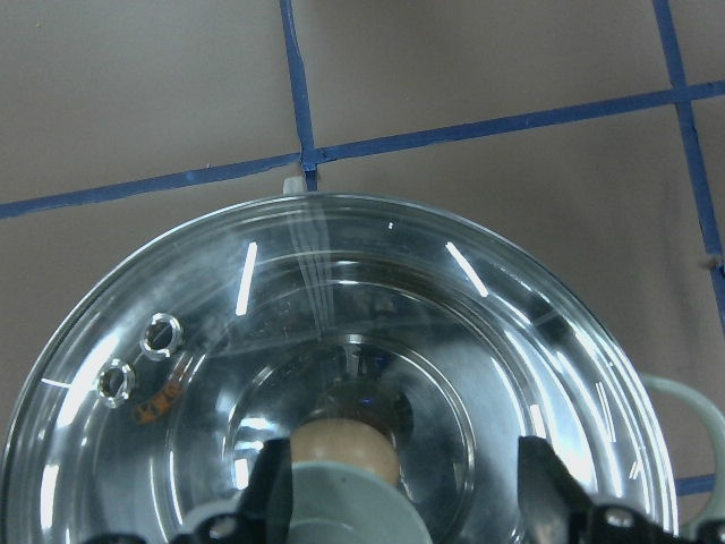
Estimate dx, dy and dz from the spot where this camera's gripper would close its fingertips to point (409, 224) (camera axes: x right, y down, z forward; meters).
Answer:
(0.005, -0.077, 0.049)

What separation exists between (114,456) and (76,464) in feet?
0.054

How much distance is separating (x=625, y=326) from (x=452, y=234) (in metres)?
0.177

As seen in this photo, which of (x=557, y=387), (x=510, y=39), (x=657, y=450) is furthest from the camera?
(x=510, y=39)

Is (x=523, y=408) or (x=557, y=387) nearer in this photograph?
(x=557, y=387)

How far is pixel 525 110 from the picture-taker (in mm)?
334

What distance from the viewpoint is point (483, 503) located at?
0.269m

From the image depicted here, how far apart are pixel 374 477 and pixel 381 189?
0.209m

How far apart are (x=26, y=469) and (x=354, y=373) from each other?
147mm

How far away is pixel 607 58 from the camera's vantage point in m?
0.335

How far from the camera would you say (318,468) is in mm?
155

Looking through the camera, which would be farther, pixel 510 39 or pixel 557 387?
pixel 510 39

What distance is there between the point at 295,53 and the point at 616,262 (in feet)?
0.804

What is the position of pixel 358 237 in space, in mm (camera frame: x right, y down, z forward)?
(-4, -13, 215)

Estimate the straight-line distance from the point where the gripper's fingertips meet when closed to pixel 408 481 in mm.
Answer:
126

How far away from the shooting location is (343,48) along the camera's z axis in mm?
343

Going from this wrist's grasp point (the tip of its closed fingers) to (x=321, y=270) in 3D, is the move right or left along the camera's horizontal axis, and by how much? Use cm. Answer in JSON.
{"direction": "left", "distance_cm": 3.2}

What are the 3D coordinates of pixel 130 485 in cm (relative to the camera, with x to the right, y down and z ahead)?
(-10.5, 9.5, 22.9)

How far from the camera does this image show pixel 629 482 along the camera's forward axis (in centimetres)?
19.2

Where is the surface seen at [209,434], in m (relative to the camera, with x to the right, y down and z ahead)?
(-0.080, 0.083, 0.260)

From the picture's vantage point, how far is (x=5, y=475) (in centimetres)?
19.3

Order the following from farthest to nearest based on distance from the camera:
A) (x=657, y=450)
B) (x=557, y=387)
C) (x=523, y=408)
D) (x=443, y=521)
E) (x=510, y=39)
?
(x=510, y=39), (x=443, y=521), (x=523, y=408), (x=557, y=387), (x=657, y=450)

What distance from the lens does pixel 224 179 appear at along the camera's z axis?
34.0 cm

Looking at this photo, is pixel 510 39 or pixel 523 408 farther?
pixel 510 39

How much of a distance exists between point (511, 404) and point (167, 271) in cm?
16.7

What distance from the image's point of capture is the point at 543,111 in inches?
13.13

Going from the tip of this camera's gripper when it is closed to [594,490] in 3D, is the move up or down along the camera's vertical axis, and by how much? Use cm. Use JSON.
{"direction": "down", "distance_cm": 2.6}
